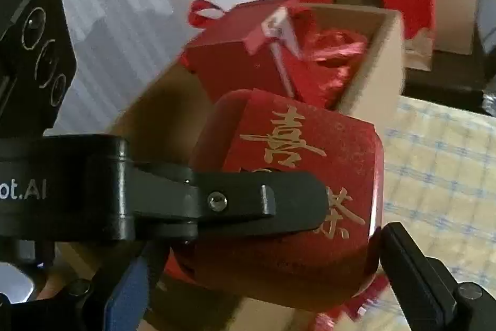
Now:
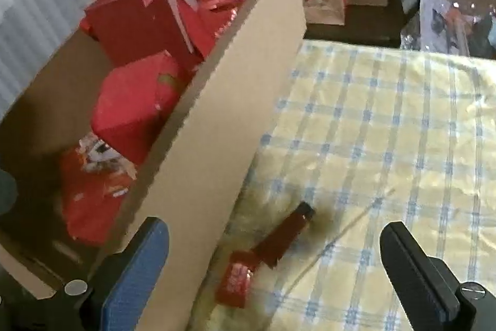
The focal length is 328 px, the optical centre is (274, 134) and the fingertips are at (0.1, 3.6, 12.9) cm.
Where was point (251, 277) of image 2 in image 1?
[332, 327]
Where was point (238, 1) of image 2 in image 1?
[346, 59]
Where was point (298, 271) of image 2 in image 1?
[375, 326]
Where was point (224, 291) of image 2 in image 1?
out of view
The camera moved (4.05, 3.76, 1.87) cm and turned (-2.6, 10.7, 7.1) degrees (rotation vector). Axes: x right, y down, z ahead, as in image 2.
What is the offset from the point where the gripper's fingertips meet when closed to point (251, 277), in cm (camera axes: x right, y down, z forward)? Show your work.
Same point in image 1: (332, 327)
Lens distortion: too large to triangulate
Depth ≈ 23.6 cm
Right of the camera ≈ -1.8 cm
Down from the camera ≈ 11.1 cm
Offset = (right, down, depth) - fingertips = (-1.8, 11.1, 23.6) - (0.1, 3.6, 12.9) = (-1.9, 7.5, 10.7) cm
Between the fingers? no
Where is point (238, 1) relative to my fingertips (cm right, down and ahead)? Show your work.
Same point in image 1: (346, 59)
Lens distortion: too large to triangulate
Depth ≈ 32.7 cm
Right of the camera ≈ -3.8 cm
Down from the camera ≈ -14.1 cm
Offset = (right, down, depth) - fingertips = (-3.8, -14.1, 32.7) - (0.1, 3.6, 12.9) = (-3.9, -17.7, 19.8) cm
Between the fingers? no
